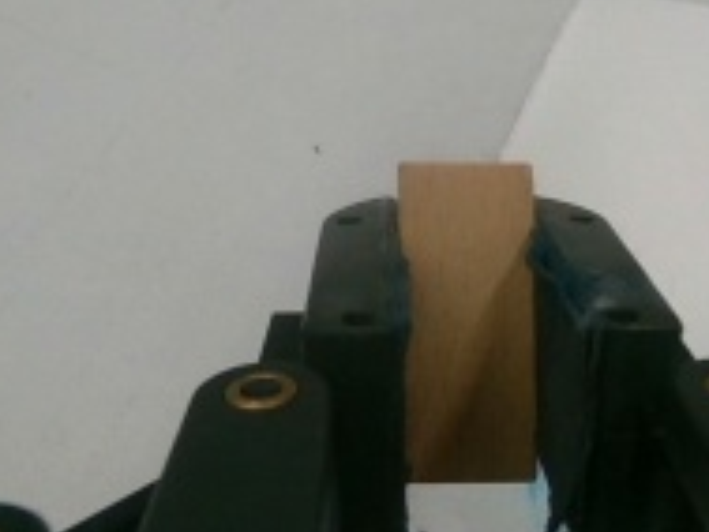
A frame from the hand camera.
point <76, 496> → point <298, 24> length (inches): 5.4
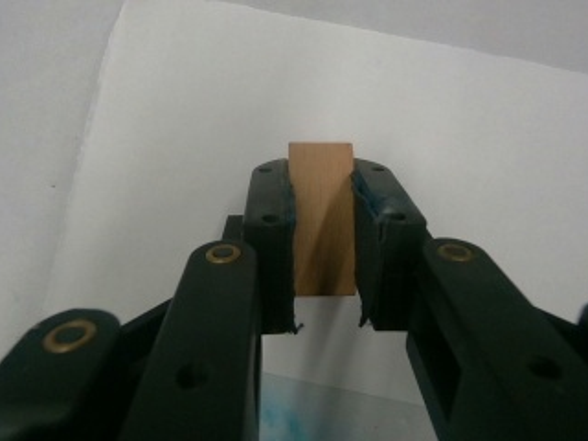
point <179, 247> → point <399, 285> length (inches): 2.4
